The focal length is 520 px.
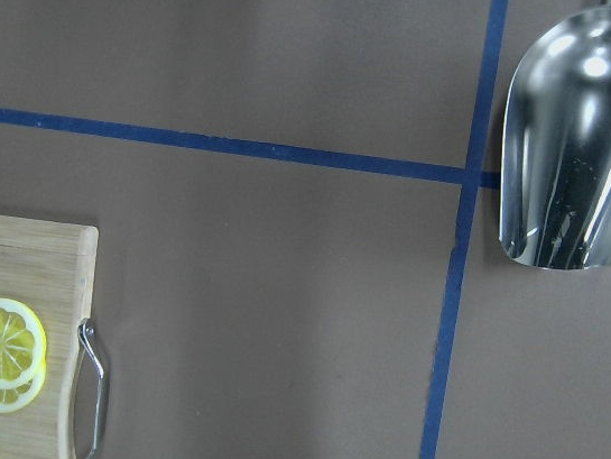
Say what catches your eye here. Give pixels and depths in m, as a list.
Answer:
- metal scoop (575, 149): 0.293 m

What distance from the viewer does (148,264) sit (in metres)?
0.344

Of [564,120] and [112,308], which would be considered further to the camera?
[112,308]

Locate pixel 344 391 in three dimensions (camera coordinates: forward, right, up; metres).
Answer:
(0.337, 0.025, -0.105)

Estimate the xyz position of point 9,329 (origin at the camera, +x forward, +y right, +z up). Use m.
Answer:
(0.329, -0.190, -0.064)

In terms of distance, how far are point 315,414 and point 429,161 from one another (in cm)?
17.9

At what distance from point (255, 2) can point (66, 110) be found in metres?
0.145

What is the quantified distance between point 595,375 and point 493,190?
0.428 ft

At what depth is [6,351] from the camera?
32.9 cm

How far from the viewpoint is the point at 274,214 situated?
1.104ft

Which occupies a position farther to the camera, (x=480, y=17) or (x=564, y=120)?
(x=480, y=17)

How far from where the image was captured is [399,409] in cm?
33.4

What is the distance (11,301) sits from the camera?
0.329 m

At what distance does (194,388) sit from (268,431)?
0.185ft

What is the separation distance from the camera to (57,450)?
1.107 ft

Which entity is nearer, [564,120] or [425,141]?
[564,120]

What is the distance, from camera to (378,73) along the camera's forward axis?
327 millimetres

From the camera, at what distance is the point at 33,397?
1.092ft
